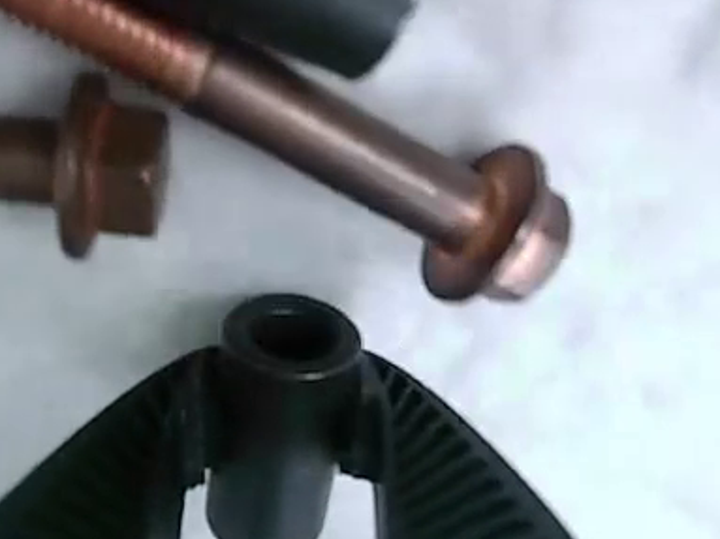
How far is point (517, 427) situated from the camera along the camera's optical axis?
0.472ft

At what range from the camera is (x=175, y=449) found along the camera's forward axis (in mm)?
110

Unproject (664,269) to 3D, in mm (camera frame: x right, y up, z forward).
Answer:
(44, 0, 125)

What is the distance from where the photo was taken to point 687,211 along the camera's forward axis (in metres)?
0.118

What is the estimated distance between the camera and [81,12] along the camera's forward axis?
0.281ft

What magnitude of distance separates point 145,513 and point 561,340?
0.068 meters

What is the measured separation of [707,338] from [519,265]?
49 mm

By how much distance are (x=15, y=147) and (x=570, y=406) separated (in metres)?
0.094

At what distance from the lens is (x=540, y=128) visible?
10.8 cm

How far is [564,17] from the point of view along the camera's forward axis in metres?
0.099

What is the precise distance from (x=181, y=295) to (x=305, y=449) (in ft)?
0.091

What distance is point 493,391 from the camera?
13.8cm

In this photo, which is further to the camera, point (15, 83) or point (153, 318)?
point (153, 318)

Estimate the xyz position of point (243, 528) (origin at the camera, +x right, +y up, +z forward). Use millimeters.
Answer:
(-18, -39, 127)

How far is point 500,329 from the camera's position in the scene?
0.130 metres

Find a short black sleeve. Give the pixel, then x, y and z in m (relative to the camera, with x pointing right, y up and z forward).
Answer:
(275, 487), at (-0.012, -0.032, 0.121)

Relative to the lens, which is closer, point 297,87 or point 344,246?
point 297,87

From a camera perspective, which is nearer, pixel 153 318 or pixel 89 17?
pixel 89 17
